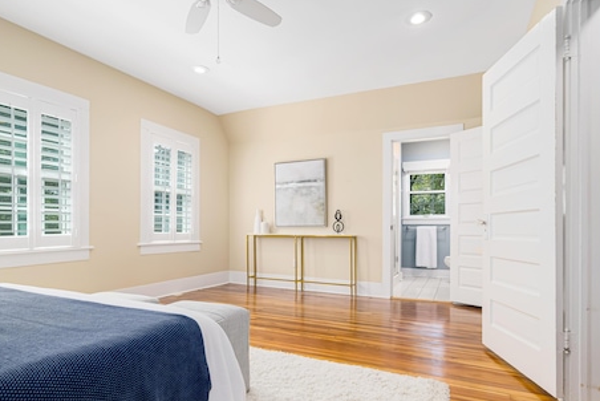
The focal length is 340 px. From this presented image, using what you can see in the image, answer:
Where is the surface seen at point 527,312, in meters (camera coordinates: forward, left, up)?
(2.06, -1.37, -0.68)

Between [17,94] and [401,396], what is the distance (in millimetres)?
3898

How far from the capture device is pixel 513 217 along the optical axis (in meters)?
2.26

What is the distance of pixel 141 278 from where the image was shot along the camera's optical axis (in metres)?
4.15

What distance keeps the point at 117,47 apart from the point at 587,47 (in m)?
3.77

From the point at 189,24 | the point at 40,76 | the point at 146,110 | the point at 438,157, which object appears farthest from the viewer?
the point at 438,157

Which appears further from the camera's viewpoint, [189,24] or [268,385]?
[189,24]

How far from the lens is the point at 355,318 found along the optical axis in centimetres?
351

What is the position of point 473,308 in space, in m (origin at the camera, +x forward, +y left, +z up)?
(3.94, -2.00, -1.27)

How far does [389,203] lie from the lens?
15.4 feet

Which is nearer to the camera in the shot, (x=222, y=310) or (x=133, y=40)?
(x=222, y=310)

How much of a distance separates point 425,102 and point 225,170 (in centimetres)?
323

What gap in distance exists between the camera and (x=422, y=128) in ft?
14.9

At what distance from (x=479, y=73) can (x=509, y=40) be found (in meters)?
0.64

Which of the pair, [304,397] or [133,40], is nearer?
[304,397]

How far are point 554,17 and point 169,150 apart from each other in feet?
13.8

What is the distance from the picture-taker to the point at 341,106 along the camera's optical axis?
4754mm

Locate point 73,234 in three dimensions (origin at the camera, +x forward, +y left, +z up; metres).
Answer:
(3.46, 2.33, -0.36)

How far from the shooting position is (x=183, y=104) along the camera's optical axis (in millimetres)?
4929

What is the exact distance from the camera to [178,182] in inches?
191

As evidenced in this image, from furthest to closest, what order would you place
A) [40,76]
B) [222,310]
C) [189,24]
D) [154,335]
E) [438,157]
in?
[438,157]
[40,76]
[189,24]
[222,310]
[154,335]

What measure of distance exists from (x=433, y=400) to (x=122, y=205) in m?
3.72

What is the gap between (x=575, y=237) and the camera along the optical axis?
1828mm
